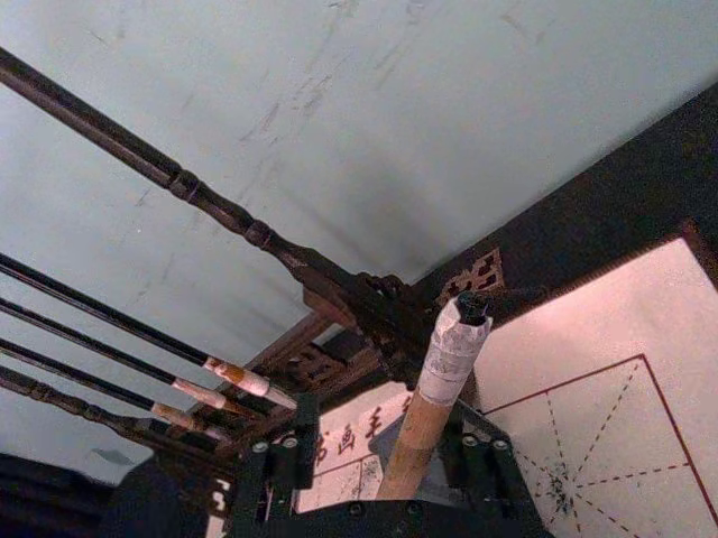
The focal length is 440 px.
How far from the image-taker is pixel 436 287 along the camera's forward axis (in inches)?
14.34

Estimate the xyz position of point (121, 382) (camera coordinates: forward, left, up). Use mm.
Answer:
(590, 316, -153)

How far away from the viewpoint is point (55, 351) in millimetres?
543

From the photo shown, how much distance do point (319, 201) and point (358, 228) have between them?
0.040 metres

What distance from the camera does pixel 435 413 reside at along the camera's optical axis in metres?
0.150

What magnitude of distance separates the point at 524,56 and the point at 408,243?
16.2 cm

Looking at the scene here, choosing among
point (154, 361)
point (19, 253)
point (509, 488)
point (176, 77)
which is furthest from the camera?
point (154, 361)

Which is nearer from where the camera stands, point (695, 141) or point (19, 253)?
point (695, 141)

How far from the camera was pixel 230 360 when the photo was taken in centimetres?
52.5

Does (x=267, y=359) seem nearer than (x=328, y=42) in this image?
No

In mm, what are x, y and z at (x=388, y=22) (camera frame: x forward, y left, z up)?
(251, -18, 141)

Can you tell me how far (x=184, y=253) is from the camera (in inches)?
15.76

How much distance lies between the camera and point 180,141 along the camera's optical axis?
1.036 feet

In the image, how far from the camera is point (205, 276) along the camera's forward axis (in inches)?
16.54

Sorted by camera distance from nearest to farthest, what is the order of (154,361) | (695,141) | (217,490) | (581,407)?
(581,407) → (695,141) → (217,490) → (154,361)

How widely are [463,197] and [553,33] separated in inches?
4.74

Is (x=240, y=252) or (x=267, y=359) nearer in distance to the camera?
(x=267, y=359)

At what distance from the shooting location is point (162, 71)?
280mm

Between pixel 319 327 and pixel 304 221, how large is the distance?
0.128 m

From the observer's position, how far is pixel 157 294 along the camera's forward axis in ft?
1.463

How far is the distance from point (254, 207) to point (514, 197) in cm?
20.2

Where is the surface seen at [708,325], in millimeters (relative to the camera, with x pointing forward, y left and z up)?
(190, -153, -24)

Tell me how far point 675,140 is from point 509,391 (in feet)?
0.575
